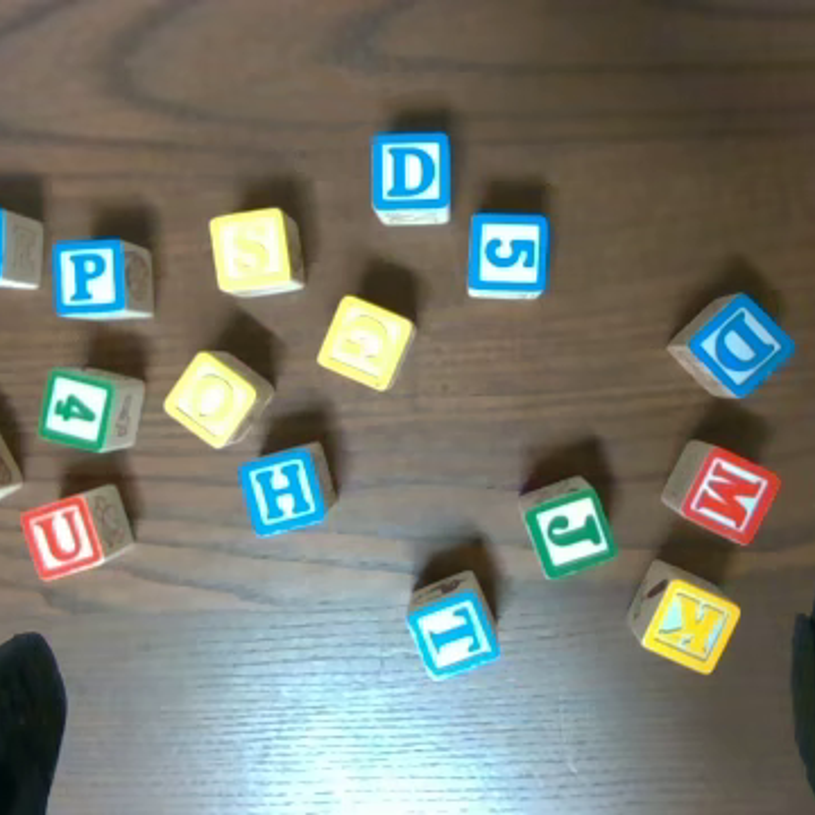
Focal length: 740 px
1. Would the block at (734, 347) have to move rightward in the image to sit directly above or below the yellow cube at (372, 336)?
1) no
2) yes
1)
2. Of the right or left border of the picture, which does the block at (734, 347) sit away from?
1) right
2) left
2)
